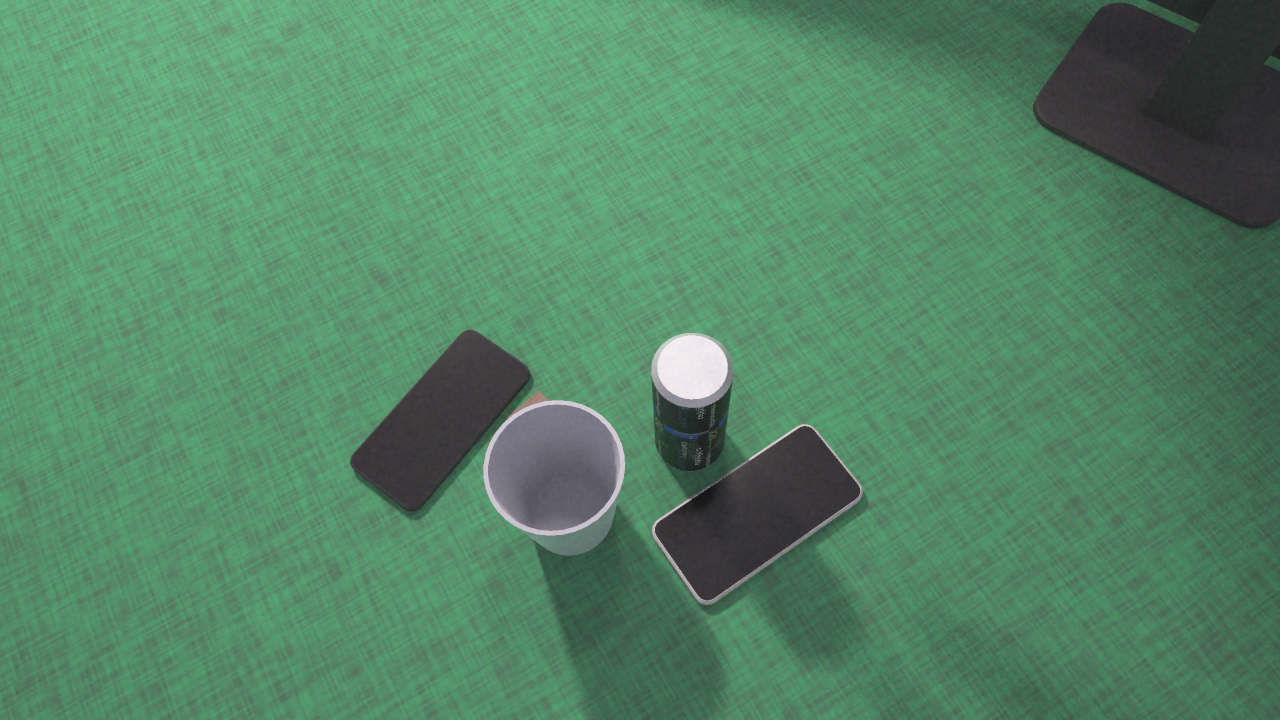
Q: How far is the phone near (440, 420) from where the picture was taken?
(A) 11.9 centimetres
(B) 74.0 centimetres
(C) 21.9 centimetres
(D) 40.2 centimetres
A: B
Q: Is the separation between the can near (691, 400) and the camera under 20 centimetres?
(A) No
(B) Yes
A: A
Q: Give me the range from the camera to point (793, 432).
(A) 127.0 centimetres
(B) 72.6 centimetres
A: B
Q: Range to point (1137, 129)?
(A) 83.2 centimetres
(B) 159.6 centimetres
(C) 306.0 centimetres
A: A
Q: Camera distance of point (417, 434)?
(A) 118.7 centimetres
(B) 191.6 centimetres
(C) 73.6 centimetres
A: C
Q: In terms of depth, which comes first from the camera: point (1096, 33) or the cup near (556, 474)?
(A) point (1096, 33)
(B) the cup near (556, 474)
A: B
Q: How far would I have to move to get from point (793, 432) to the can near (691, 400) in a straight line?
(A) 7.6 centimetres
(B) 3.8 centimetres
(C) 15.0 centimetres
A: C
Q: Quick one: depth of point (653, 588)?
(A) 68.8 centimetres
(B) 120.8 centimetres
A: A
